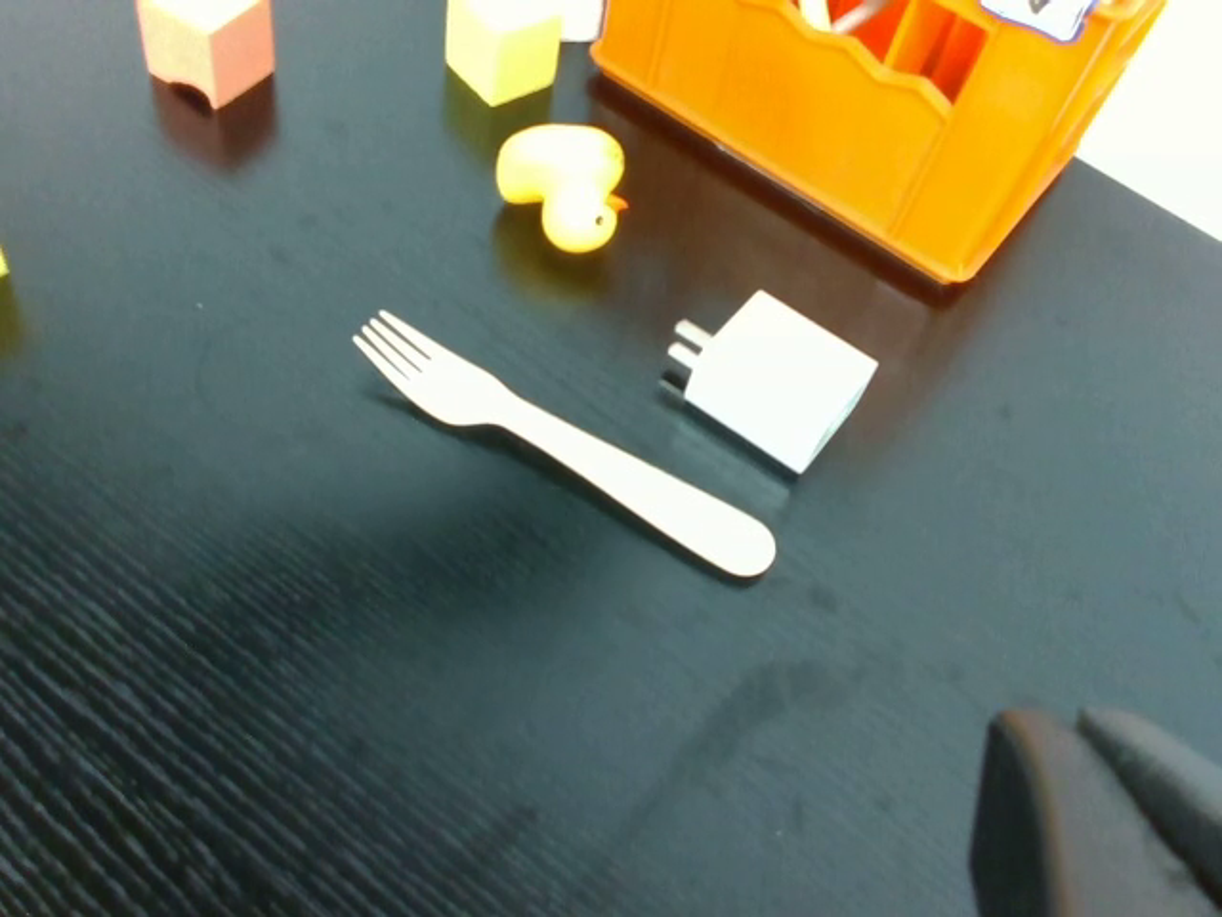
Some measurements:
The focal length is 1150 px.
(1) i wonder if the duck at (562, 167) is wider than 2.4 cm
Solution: Yes.
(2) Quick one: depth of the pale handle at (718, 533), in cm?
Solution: That's 39.6 cm.
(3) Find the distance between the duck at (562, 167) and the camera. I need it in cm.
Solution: Close to 44.6 cm.
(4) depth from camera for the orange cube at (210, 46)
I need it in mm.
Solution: About 451 mm from the camera.
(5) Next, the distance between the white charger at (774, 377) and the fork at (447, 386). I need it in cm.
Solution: Close to 11.5 cm.
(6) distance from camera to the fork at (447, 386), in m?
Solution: The depth is 0.409 m.
